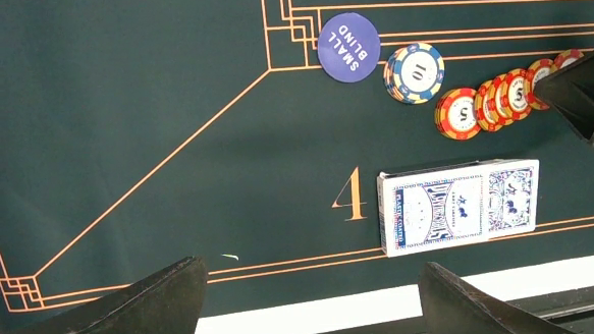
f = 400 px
Suppose the purple small-blind button @ (x=348, y=46) and the blue-backed cards @ (x=459, y=208) swapped positions. From the camera's view, which side of the purple small-blind button @ (x=348, y=46) would the blue-backed cards @ (x=459, y=208) sit on, left or right? Answer in JSON. Answer: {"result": "left"}
If the gripper must move toward the blue-backed cards @ (x=459, y=208), should it shift right or left in the camera image? Answer in JSON. Answer: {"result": "right"}
